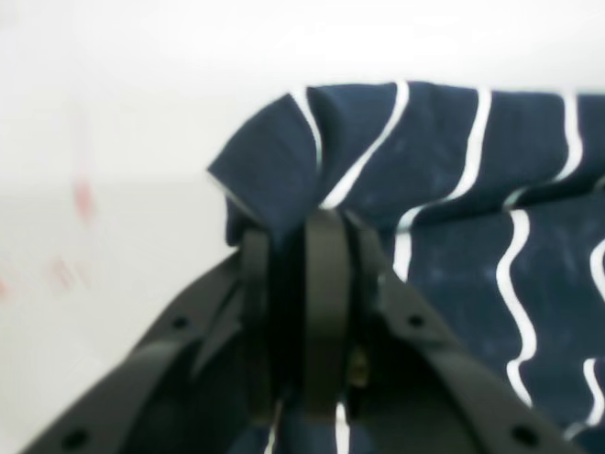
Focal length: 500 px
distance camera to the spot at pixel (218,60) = 10.4 in
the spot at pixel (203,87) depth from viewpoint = 10.2 in
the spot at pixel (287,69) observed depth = 10.4 in
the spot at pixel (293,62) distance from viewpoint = 10.4 in
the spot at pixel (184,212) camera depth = 9.8 in
